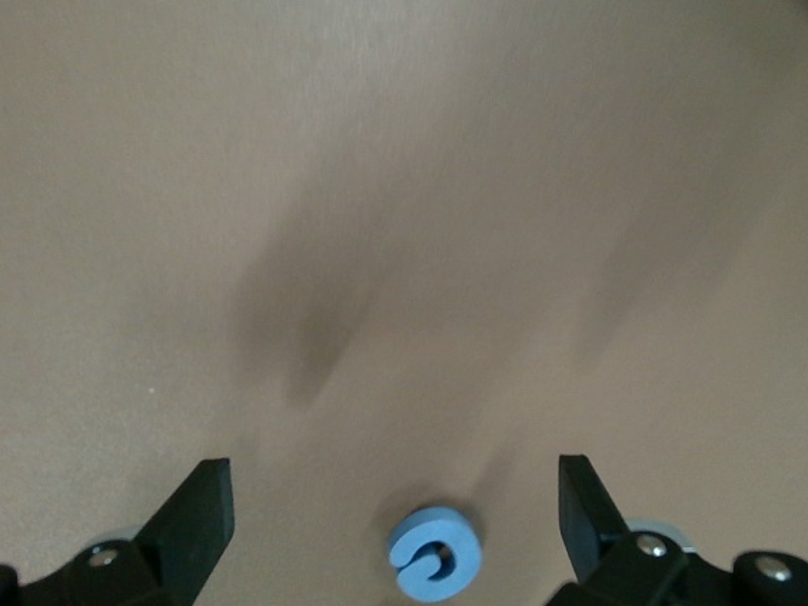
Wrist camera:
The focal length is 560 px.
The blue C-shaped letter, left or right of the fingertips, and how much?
1.2cm right
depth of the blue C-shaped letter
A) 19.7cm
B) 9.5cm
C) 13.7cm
A) 19.7cm
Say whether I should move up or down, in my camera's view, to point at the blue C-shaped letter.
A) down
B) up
A) down
